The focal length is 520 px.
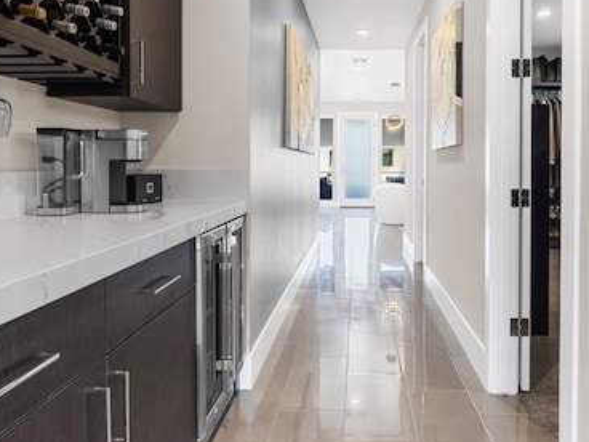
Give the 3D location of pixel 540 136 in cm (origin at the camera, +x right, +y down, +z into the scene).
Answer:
(152, -52, 307)

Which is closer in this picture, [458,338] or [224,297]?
[224,297]

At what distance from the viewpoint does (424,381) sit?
275 cm

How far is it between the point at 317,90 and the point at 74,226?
530 centimetres

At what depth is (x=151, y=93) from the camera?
2.33 meters

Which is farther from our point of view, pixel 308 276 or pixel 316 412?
pixel 308 276

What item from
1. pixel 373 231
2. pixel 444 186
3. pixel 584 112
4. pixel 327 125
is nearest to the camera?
pixel 584 112

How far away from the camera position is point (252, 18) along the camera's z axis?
8.81 ft

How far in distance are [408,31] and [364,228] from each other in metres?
4.18

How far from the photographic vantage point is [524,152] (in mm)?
2516

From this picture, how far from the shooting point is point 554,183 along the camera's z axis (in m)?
6.59

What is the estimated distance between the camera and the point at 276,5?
3.55 meters

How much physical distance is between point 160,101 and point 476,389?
208 cm

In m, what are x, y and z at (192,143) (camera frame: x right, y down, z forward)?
(-0.51, -0.40, 2.71)

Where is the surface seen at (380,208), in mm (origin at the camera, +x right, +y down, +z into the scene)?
(1730, -246, 10349)

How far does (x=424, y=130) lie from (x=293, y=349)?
3.04 meters

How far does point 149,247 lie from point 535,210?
242 cm

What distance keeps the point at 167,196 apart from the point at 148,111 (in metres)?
0.44

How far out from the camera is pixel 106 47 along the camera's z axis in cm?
202

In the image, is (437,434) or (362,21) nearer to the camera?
(437,434)

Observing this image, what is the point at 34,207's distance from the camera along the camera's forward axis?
206cm

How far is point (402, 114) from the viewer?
13.6 meters

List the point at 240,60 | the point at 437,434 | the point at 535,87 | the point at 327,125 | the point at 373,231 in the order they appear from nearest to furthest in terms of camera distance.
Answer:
the point at 437,434, the point at 240,60, the point at 535,87, the point at 373,231, the point at 327,125
